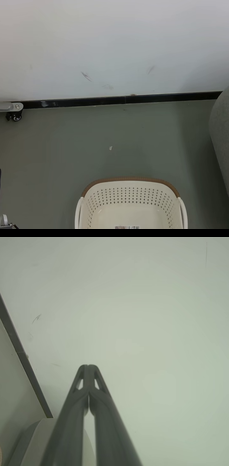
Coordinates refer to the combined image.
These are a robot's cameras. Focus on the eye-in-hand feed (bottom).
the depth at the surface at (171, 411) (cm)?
95 cm
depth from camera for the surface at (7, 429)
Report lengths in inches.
24 in
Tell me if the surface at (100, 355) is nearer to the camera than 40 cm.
No
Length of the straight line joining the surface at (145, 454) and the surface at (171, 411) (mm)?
460 mm
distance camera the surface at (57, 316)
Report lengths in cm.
65 cm
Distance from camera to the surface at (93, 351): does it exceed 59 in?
No
